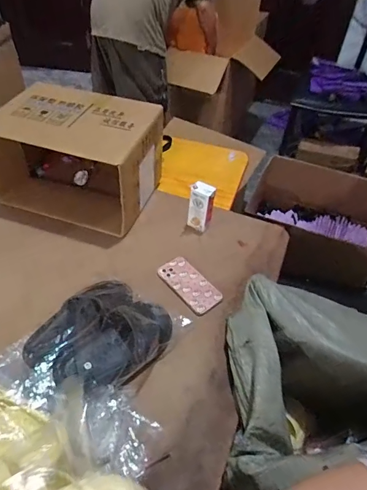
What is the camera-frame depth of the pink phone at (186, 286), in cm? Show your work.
Opposite edges: (167, 262), (213, 308)
Real span parallel to the image plane ≈ 15.7 cm
Apparent span = sqrt((213 - 167)^2 + (308 - 262)^2) = 65 px
Focal length ≈ 370 px
Distance from the camera = focal length * real span / apparent span = 370 * 15.7 / 65 = 89.4 cm
